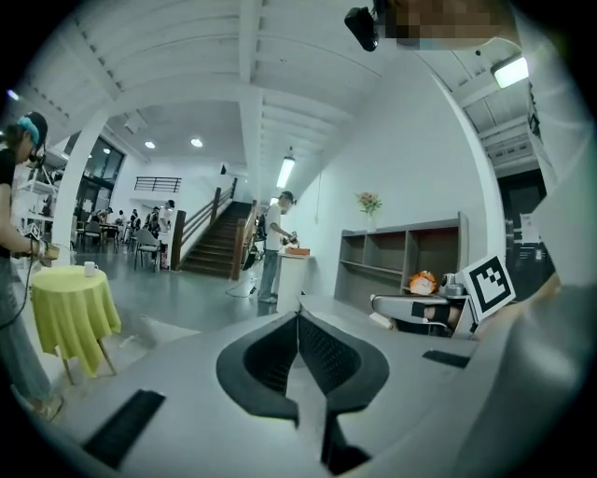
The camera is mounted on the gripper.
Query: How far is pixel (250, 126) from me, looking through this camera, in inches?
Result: Approximately 63.3 in
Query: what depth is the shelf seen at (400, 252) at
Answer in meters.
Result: Approximately 0.734 m
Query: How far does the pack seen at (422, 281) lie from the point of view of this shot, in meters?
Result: Approximately 0.465 m
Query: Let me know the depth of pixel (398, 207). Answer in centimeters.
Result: Approximately 79.7 cm
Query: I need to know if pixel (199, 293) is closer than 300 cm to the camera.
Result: Yes
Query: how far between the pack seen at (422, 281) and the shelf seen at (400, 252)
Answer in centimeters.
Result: Approximately 30.3 cm
